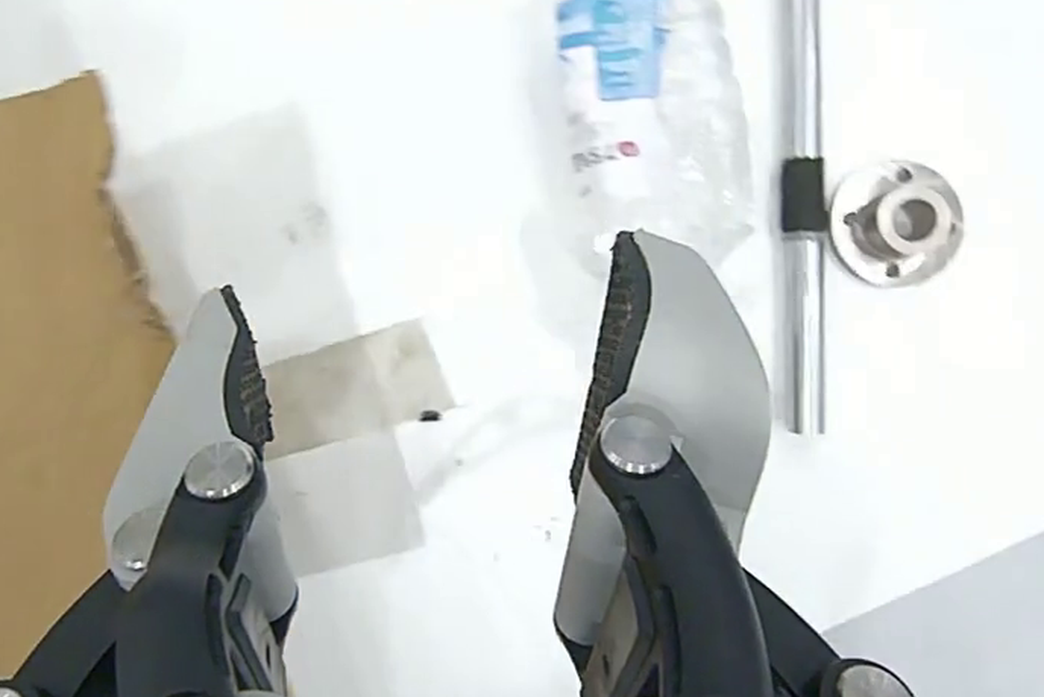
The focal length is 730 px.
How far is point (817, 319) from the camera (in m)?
0.324
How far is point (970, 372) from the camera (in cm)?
32.6
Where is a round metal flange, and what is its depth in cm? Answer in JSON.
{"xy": [894, 214], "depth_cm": 31.4}
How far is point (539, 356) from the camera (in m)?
0.355
